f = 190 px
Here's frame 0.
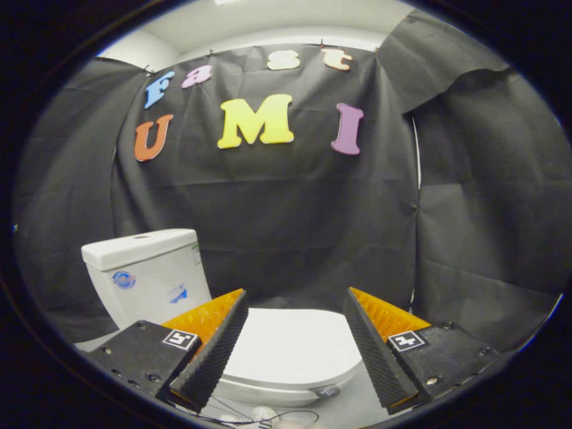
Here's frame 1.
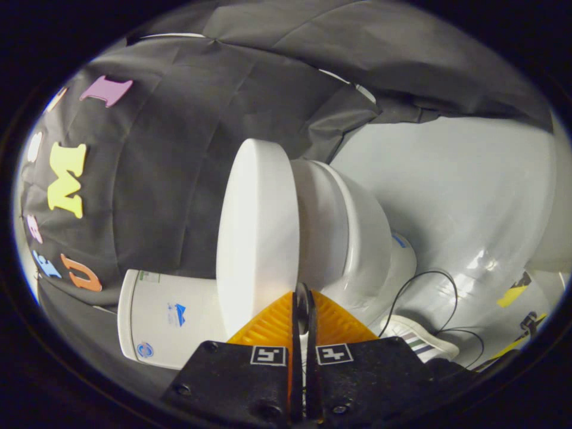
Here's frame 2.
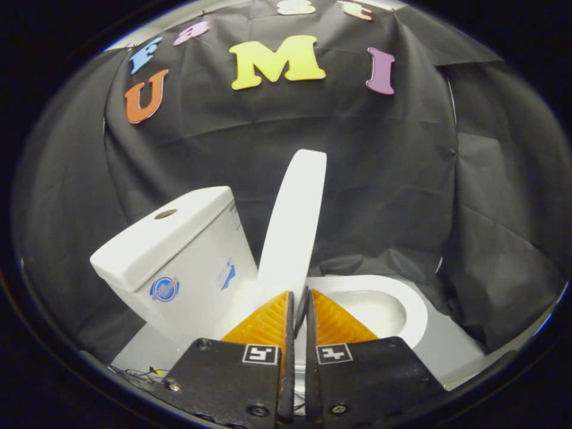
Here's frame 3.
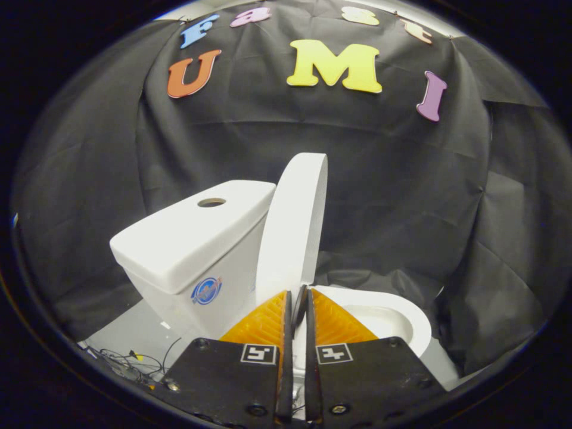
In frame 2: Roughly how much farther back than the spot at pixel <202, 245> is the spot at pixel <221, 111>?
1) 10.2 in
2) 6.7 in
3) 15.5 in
3) 15.5 in

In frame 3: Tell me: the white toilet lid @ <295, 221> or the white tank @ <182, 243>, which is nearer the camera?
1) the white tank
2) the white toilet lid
2) the white toilet lid

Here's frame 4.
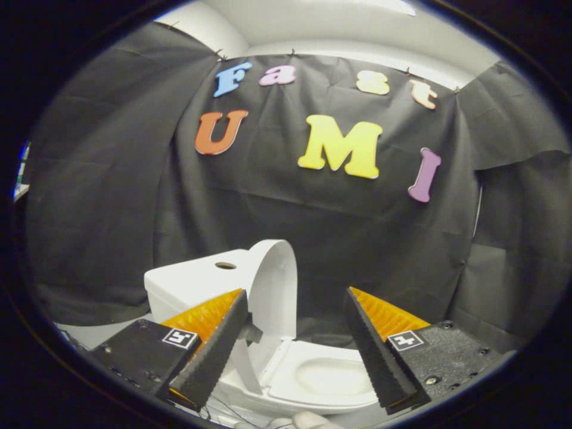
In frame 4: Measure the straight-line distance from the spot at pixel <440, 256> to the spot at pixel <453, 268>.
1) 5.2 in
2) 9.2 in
1) 5.2 in

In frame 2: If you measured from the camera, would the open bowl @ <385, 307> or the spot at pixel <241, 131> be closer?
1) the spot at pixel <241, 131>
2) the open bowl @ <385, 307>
2) the open bowl @ <385, 307>

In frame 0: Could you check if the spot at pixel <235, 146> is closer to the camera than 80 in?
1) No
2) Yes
2) Yes

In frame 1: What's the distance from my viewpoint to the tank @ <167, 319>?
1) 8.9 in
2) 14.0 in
2) 14.0 in

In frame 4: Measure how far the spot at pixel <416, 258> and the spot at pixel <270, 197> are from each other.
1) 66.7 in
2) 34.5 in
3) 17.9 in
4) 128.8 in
2) 34.5 in

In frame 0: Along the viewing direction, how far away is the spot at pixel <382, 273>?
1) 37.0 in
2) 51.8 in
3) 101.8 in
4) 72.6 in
1) 37.0 in

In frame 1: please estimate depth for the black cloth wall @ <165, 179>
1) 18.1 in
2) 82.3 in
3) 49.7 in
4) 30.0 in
4) 30.0 in

